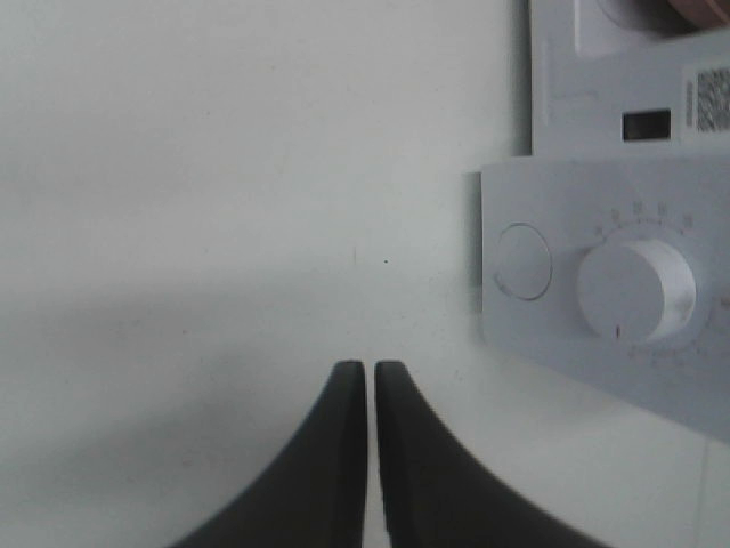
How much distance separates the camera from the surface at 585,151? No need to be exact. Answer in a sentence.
The range from the camera to the surface at 585,151 is 9 in.

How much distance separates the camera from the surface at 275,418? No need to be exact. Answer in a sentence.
The range from the camera to the surface at 275,418 is 10 in.

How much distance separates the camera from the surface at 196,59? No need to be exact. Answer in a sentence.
The range from the camera to the surface at 196,59 is 9 in.

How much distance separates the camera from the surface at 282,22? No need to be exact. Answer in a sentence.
The range from the camera to the surface at 282,22 is 9 in.

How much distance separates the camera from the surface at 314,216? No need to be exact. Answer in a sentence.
The range from the camera to the surface at 314,216 is 10 in.

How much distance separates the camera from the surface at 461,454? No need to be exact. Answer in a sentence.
The range from the camera to the surface at 461,454 is 3 in.

